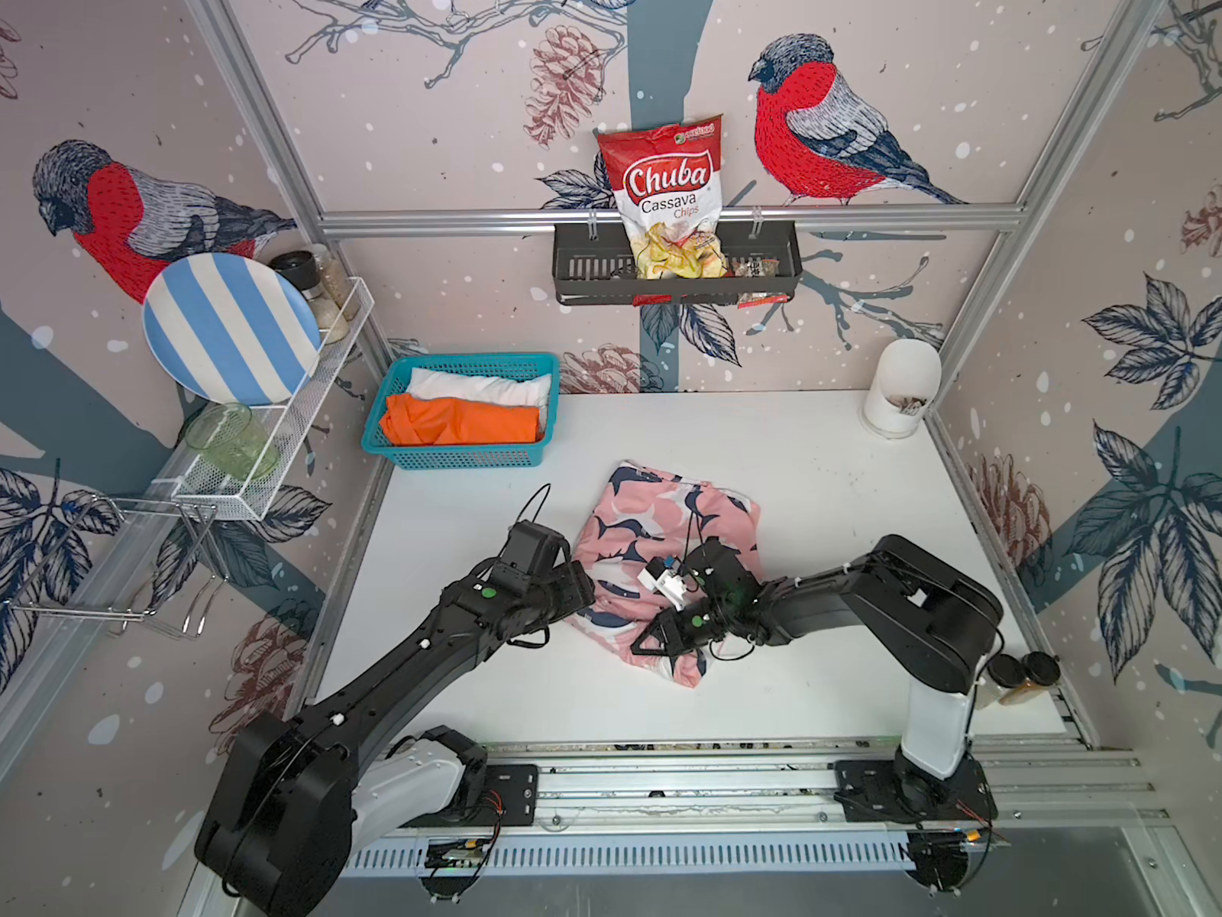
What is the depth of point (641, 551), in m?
0.98
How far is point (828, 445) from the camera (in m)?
1.15
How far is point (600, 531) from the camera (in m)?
1.00
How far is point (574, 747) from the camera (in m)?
0.81
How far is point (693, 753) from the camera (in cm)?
81.0
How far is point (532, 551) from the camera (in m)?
0.66
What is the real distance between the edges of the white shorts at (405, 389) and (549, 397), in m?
0.30
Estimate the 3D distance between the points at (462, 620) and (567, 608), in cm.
20.7
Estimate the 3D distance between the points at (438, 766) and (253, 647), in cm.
40.9
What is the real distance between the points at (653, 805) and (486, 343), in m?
0.90
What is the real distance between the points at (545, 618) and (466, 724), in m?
0.24
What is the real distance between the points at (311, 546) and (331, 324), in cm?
39.5
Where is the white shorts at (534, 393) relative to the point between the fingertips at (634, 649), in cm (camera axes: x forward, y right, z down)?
27.3, -20.7, -42.1
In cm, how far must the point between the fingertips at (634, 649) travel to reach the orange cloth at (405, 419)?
61.7
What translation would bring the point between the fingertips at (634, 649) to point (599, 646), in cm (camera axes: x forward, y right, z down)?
0.8, -5.4, -0.1
